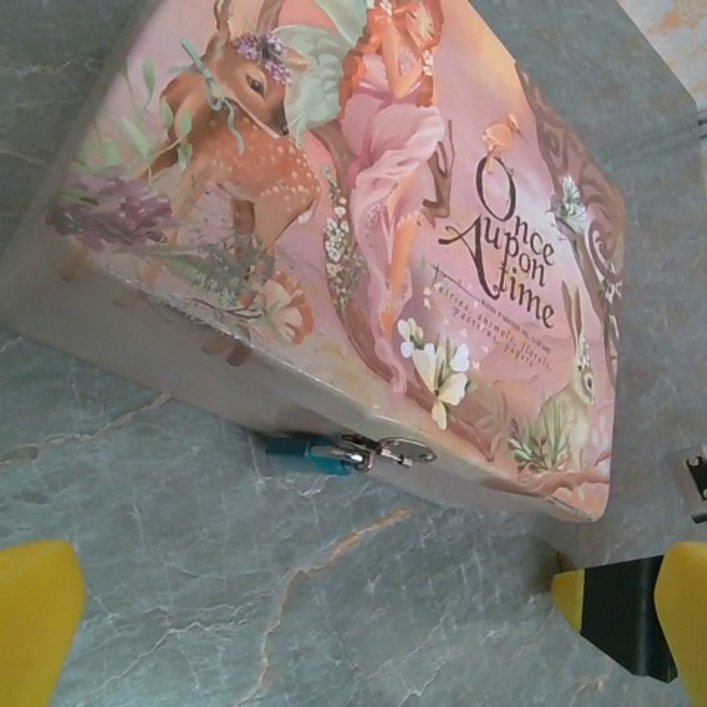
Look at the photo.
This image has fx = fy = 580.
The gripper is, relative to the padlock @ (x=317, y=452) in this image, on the right.
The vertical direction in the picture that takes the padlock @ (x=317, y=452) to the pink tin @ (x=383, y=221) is up.
